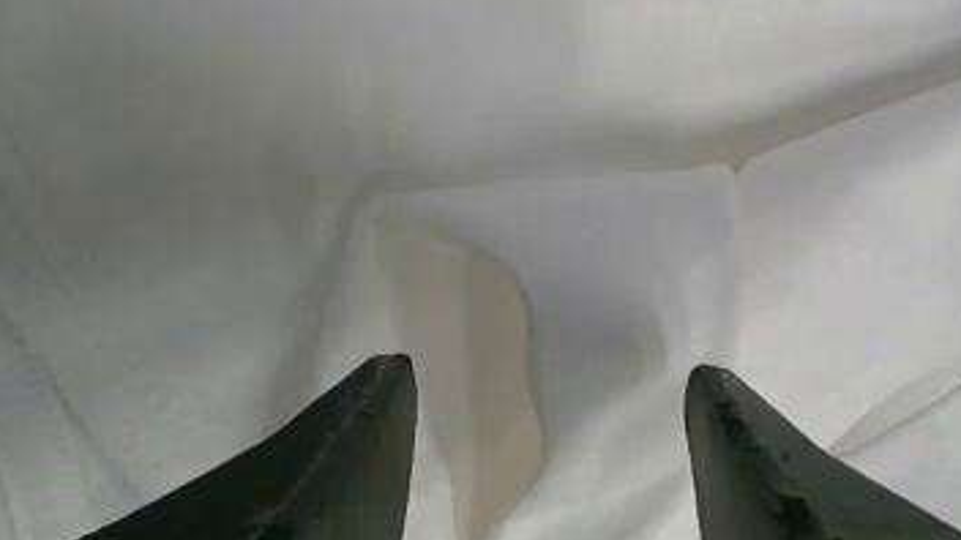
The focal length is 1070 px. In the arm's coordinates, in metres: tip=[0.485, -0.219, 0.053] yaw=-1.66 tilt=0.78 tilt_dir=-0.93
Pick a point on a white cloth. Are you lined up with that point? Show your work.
White cloth: pixel (156, 69)
Where the gripper would land if lowered vertically: (529, 373)
Offset right in the picture: about -0.042 m
Offset up in the picture: about 0.045 m
Picture right, in the arm's axes = (cos(yaw), sin(yaw)) = (cos(-1.66), sin(-1.66)) = (-0.089, -0.996)
Picture up, in the arm's axes = (-sin(yaw), cos(yaw)) = (0.996, -0.089)
Move = offset right * picture right + offset up * picture up = -0.042 * (-0.089, -0.996) + 0.045 * (0.996, -0.089) = (0.049, 0.038) m
Goal = tip + move = (0.485, -0.219) + (0.049, 0.038) = (0.534, -0.181) m
Length of the move = sqrt(0.049^2 + 0.038^2) = 0.062 m
Lined up (within 0.02 m)? 0.062 >= 0.02, so no
